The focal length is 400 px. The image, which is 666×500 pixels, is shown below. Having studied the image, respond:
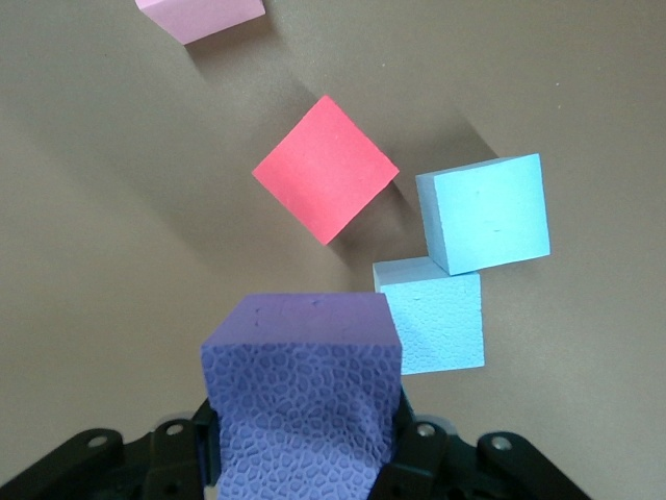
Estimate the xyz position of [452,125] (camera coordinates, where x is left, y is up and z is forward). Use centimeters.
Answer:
(-8.1, 9.0, 28.1)

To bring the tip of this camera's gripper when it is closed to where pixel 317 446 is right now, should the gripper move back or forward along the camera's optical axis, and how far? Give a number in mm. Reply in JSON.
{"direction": "back", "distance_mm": 42}

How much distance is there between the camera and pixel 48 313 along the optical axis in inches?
12.27

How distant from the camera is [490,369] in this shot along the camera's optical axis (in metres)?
0.314

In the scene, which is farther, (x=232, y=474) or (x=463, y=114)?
(x=463, y=114)

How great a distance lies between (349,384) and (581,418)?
293 millimetres

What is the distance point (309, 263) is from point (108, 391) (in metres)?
0.195

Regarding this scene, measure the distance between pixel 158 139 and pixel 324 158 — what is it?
13.6 cm

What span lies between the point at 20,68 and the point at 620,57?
0.413m

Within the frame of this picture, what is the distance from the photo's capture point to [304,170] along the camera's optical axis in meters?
0.230

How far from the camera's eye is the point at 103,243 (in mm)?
301

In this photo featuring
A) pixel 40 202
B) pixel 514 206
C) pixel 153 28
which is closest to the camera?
pixel 514 206

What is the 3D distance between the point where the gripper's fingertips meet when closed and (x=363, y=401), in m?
0.051

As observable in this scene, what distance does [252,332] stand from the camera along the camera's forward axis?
0.127 meters

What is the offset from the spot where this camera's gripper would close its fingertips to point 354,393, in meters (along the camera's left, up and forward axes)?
(-0.016, 0.021, -0.044)

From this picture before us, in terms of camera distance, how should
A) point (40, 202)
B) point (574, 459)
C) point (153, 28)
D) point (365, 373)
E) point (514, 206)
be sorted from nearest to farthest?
point (365, 373) → point (514, 206) → point (153, 28) → point (40, 202) → point (574, 459)

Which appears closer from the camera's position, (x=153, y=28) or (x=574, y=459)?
(x=153, y=28)

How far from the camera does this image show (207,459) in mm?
121

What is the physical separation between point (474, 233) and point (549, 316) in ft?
0.405

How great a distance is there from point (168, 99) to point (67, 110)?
73mm

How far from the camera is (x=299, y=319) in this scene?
0.137 metres

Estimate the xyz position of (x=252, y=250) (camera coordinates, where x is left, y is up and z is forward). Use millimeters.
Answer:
(62, 3, 300)

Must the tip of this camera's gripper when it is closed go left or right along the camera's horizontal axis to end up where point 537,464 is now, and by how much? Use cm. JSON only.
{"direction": "right", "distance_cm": 6.0}

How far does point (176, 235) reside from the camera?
0.981 ft

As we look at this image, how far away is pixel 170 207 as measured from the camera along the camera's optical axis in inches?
11.63

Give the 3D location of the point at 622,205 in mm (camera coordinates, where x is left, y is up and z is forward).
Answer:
(-207, 35, 289)

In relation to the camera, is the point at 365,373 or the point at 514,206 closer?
the point at 365,373
